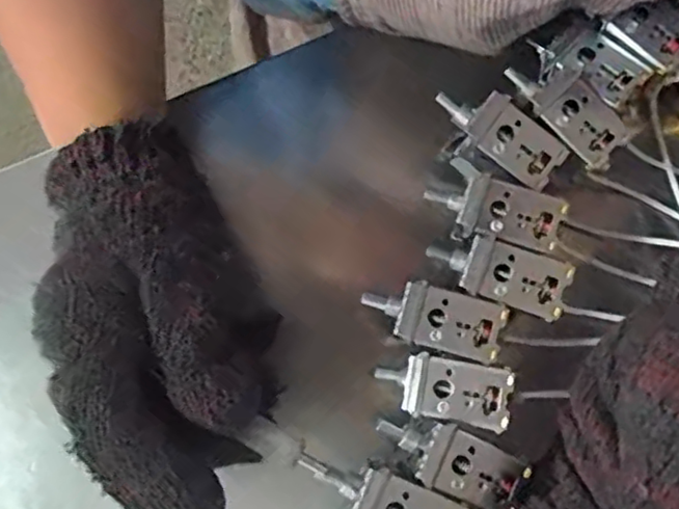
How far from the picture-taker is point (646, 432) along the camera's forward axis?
0.195m

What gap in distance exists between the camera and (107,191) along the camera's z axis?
0.224 m

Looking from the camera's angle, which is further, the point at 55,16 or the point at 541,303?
the point at 55,16

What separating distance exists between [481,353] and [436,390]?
2.1 centimetres

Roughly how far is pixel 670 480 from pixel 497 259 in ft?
0.309

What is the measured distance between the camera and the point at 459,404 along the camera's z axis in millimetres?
238

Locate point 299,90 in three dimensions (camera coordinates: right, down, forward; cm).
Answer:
(-2.2, -9.1, 36.3)

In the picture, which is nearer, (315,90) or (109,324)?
(109,324)

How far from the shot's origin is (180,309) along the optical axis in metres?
0.212

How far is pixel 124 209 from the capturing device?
8.54 inches

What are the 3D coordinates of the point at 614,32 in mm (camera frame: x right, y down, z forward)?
(110, -89, 262)

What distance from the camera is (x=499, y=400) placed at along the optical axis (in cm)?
23.4

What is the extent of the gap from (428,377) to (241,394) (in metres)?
0.071

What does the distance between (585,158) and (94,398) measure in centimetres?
19.8

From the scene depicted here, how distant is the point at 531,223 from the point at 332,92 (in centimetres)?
16.5

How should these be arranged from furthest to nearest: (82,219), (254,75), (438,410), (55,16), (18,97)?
(18,97) → (254,75) → (55,16) → (438,410) → (82,219)

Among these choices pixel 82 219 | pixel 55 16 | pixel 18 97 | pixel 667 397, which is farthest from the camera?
pixel 18 97

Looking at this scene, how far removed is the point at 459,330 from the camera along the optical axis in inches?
9.49

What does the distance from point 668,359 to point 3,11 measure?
0.974ft

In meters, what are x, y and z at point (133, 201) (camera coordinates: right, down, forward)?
(-0.069, -0.018, 0.218)

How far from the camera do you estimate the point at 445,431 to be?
231 millimetres

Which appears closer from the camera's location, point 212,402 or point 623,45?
point 212,402

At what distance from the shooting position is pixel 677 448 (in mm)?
186
